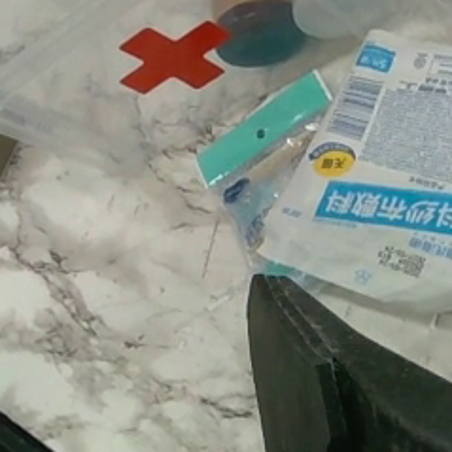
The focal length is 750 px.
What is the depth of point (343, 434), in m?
0.08
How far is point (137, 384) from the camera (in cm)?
39.3
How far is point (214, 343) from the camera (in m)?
0.37
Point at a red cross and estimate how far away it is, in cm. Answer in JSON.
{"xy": [173, 55], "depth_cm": 33.8}
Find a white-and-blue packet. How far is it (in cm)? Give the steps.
Position in the image: (418, 167)
Endpoints: (365, 297), (446, 47)
Size in the image = √((446 - 365)² + (297 - 47)²) = 263 px
True size ≈ 10.9 cm
Distance = focal length × true size / size in the image = 750 × 10.9 / 263 = 31.1 cm
